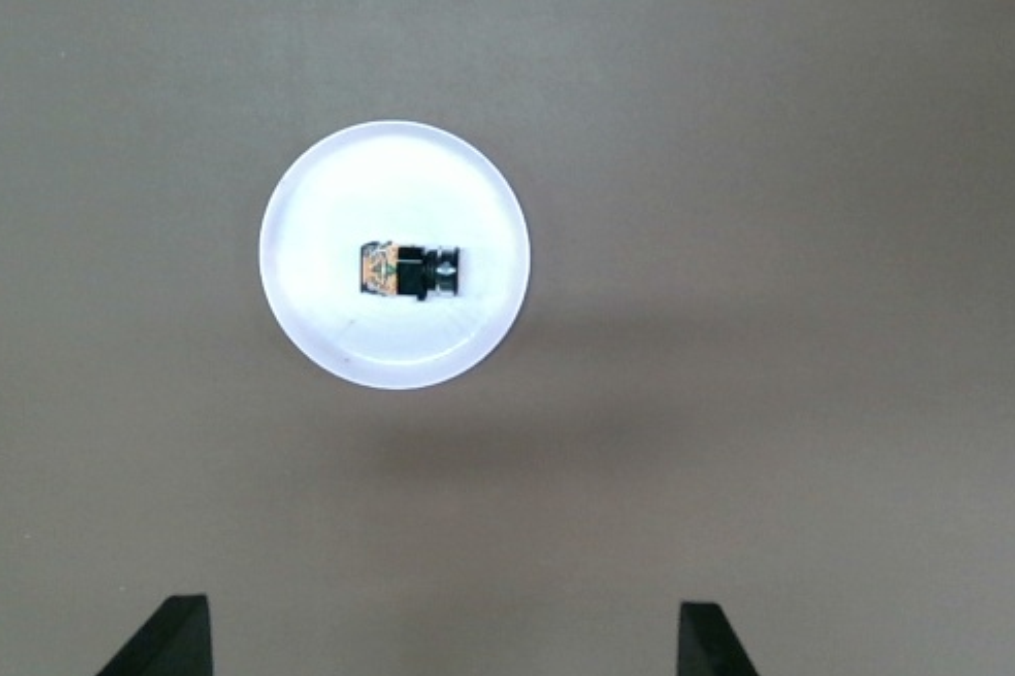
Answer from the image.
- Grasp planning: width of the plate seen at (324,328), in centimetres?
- roughly 18.6cm
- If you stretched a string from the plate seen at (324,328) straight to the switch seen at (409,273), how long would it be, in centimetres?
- roughly 7.6cm
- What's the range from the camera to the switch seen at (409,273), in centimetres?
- roughly 55.1cm
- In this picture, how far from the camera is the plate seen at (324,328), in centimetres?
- roughly 57.0cm
